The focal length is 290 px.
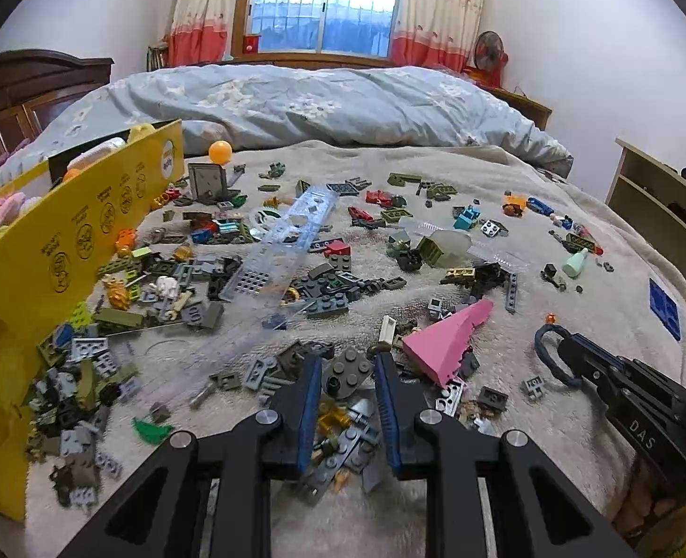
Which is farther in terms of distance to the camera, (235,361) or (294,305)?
(294,305)

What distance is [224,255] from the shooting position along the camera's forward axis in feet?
0.66

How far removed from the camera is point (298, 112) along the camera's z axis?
48.3 centimetres

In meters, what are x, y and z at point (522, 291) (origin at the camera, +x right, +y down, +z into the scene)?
(0.145, 0.009, 0.201)

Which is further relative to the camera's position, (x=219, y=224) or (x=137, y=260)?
(x=219, y=224)

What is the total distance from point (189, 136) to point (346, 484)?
22.00 inches

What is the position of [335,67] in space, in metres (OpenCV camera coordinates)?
(-0.066, -1.675, 1.838)

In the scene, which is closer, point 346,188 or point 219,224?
point 219,224

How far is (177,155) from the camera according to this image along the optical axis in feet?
1.15

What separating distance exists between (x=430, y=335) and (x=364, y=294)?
0.167 feet

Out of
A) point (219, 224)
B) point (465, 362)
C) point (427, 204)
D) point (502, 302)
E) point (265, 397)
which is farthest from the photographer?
point (427, 204)

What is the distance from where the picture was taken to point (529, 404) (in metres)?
0.12

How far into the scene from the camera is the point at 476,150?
0.56 meters

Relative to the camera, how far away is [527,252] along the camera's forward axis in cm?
24.7

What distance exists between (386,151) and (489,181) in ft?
0.61

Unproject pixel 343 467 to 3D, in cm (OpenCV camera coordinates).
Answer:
(0.0, 7.8, 10.1)

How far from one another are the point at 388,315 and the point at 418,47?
2.87m

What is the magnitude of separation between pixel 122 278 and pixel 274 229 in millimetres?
127

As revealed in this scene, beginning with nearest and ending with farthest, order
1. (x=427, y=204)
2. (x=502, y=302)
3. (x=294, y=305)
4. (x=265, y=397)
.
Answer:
(x=265, y=397), (x=294, y=305), (x=502, y=302), (x=427, y=204)

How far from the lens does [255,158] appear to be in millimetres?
414

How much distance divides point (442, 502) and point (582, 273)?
0.30 meters

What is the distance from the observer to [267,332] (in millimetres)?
149

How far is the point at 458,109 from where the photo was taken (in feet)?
1.98
